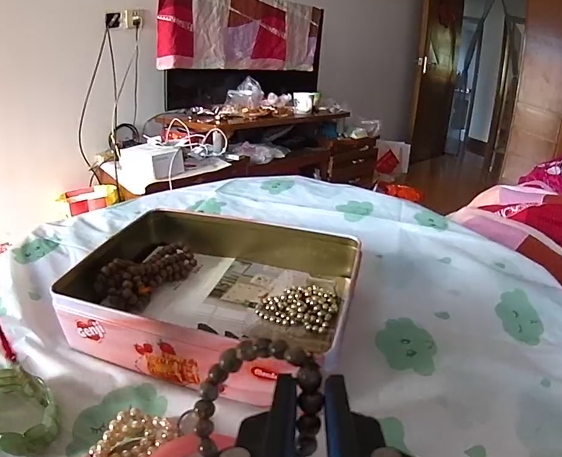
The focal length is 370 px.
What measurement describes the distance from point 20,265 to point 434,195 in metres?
2.65

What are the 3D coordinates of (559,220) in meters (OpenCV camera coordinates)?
(0.579, -0.043, 0.623)

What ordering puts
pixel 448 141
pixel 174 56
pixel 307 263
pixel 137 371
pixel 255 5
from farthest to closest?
1. pixel 448 141
2. pixel 255 5
3. pixel 174 56
4. pixel 307 263
5. pixel 137 371

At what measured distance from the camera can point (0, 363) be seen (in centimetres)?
19.7

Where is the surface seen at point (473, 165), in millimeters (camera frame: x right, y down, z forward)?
(2106, -776, 3713)

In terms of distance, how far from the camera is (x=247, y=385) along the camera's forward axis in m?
0.19

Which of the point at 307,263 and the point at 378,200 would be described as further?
the point at 378,200

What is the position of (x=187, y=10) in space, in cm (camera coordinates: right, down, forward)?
(-38.5, -90.4, 129.5)

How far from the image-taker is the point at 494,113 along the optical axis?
13.360 ft

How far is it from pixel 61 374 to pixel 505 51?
498.8cm

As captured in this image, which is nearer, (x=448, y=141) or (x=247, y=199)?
(x=247, y=199)

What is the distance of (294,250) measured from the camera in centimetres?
32.4

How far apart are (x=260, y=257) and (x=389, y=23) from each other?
2775 millimetres

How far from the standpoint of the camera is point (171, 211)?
34.1 cm

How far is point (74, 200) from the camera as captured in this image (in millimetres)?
1274

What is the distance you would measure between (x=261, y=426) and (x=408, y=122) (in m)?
3.34

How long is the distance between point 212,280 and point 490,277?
0.26m

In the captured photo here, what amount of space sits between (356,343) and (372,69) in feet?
8.59

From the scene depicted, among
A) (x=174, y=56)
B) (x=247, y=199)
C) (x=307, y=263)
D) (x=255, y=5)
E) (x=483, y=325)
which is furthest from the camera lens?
(x=255, y=5)

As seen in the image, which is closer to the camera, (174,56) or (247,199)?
(247,199)

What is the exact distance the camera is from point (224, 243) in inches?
13.45

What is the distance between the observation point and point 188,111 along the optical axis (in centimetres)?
151.9

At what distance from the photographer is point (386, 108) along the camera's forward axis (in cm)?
275.8
